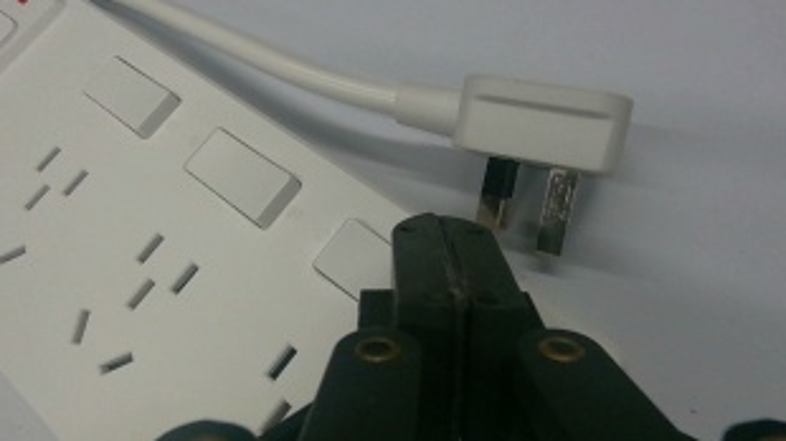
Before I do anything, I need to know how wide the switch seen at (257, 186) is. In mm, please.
Approx. 13 millimetres.
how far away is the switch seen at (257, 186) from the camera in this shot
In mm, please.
Approx. 128 millimetres.
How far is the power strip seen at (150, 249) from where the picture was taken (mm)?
Approx. 129 millimetres.
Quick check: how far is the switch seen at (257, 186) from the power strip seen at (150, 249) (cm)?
Approx. 2.9 centimetres.
